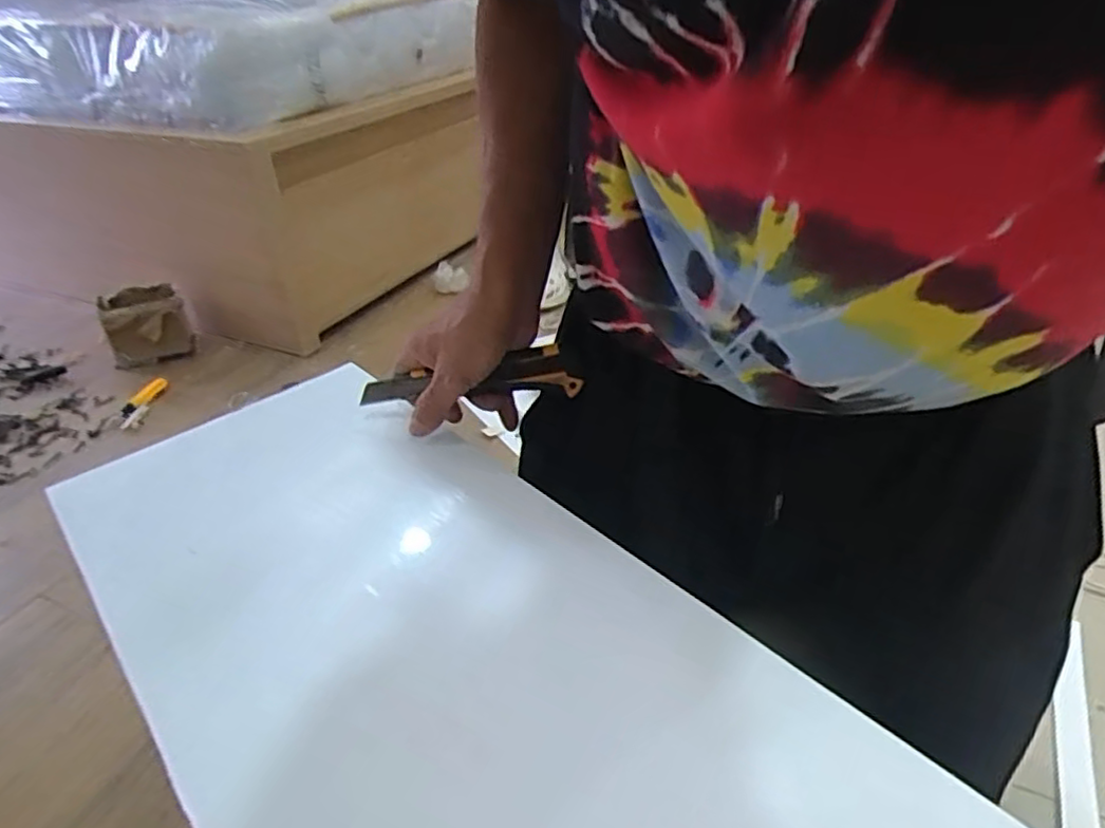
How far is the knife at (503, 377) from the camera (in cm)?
55.0
